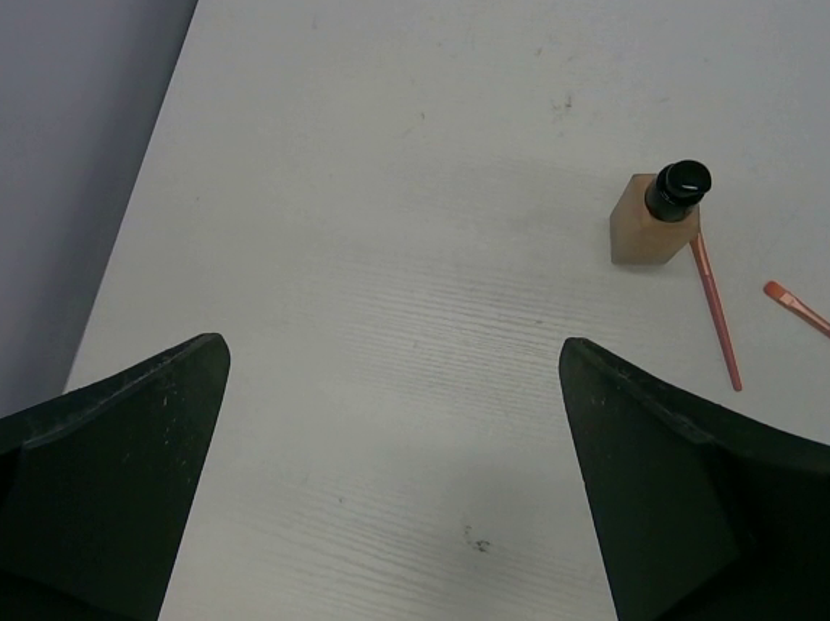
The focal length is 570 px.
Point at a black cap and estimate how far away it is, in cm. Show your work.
Position in the image: (678, 187)
Endpoints: (654, 216), (699, 164)
Span in the image = √((699 - 654)² + (216 - 164)²) = 69 px
Real span ≈ 3.1 cm
Distance from the camera = focal length · real span / span in the image = 570 · 3.1 / 69 = 25.6 cm
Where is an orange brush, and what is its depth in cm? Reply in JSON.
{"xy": [775, 291], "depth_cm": 31.9}
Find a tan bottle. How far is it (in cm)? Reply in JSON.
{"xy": [656, 214], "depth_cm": 26.8}
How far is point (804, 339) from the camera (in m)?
0.31
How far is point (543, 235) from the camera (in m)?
0.35
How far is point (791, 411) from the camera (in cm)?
30.5
